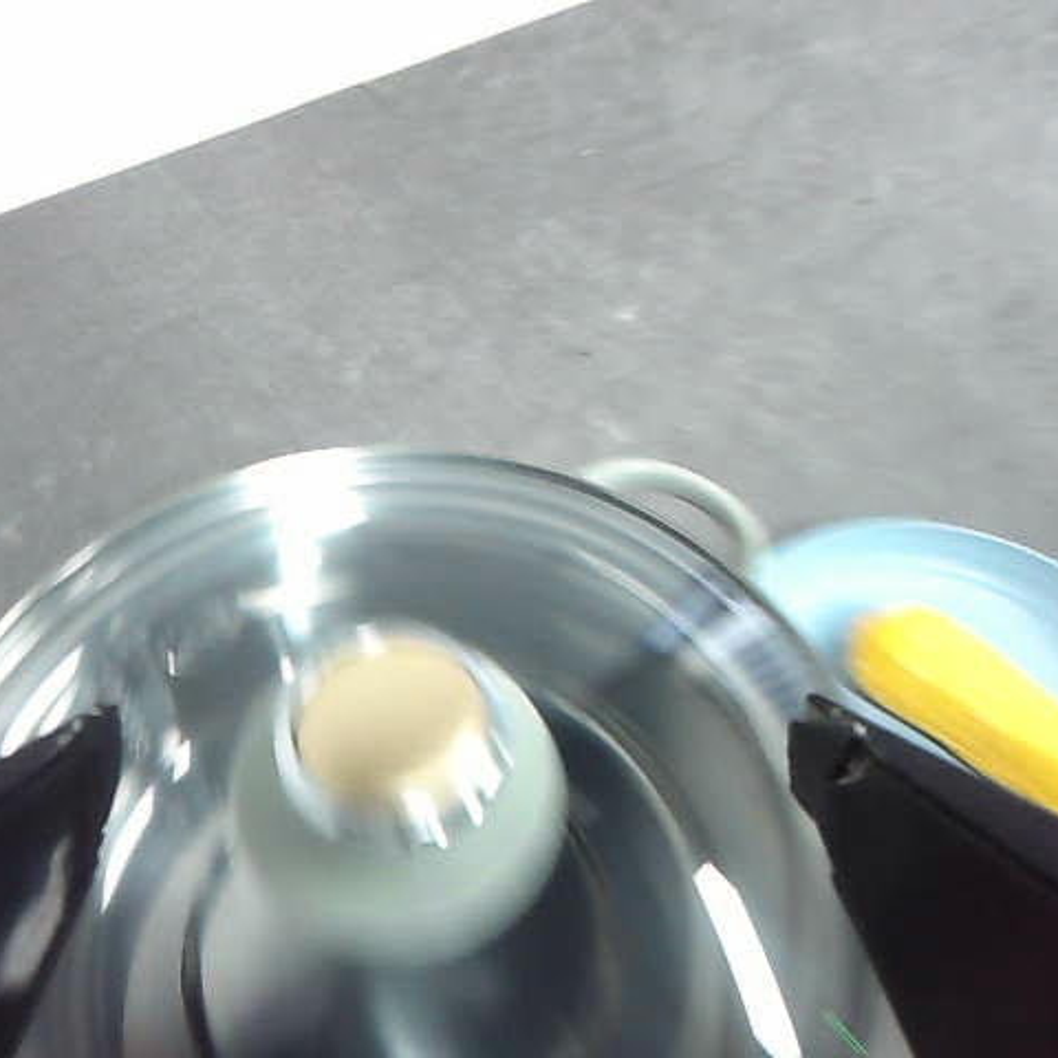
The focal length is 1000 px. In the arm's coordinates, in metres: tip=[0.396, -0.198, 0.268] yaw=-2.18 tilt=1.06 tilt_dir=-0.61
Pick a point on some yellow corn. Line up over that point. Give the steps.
Yellow corn: pixel (918, 660)
Going straight down, the gripper lands at: (464, 937)
Error right in the image ~ 0.173 m
Error up in the image ~ 0.147 m
Image right, in the arm's axes = (cos(yaw), sin(yaw)) = (cos(-2.18), sin(-2.18)) = (-0.572, -0.820)
Image up, in the arm's axes = (-sin(yaw), cos(yaw)) = (0.820, -0.572)
Move = error right * image right + error up * image up = 0.173 * (-0.572, -0.820) + 0.147 * (0.820, -0.572) = (0.022, -0.226) m
Target = tip + move = (0.396, -0.198) + (0.022, -0.226) = (0.418, -0.424) m
Length of the move = sqrt(0.022**2 + (-0.226)**2) = 0.227 m
Lined up before moving (within 0.02 m)? 0.227 >= 0.02, so no
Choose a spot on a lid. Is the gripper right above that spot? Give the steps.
Lid: pixel (688, 931)
Going straight down, the gripper lands at: (464, 937)
Error right in the image ~ 0.068 m
Error up in the image ~ 0.040 m
Image right, in the arm's axes = (cos(yaw), sin(yaw)) = (cos(-2.18), sin(-2.18)) = (-0.572, -0.820)
Image up, in the arm's axes = (-sin(yaw), cos(yaw)) = (0.820, -0.572)
Move = error right * image right + error up * image up = 0.068 * (-0.572, -0.820) + 0.040 * (0.820, -0.572) = (-0.006, -0.079) m
Target = tip + move = (0.396, -0.198) + (-0.006, -0.079) = (0.390, -0.277) m
Length of the move = sqrt((-0.006)**2 + (-0.079)**2) = 0.079 m
Lined up (within 0.02 m)? 0.079 >= 0.02, so no
